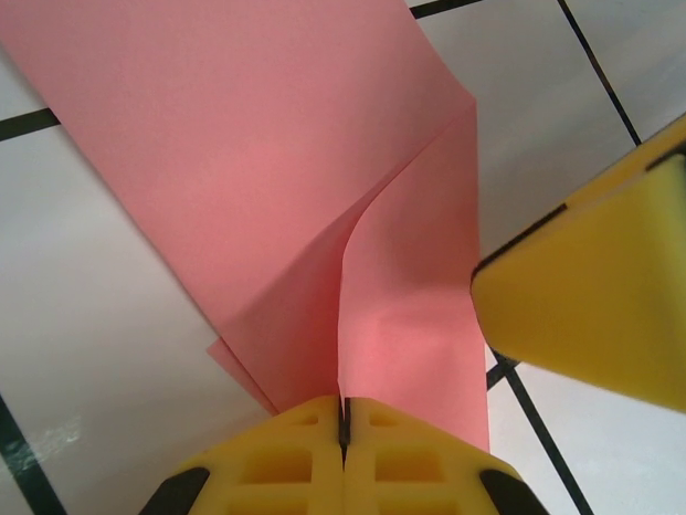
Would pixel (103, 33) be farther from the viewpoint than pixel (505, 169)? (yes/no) No
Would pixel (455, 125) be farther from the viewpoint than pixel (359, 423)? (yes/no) Yes
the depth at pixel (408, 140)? 12.0 centimeters
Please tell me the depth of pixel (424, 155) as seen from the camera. 12.1 centimeters
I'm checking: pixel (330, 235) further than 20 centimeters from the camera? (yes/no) No
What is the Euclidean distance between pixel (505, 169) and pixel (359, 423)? 9.0 centimeters
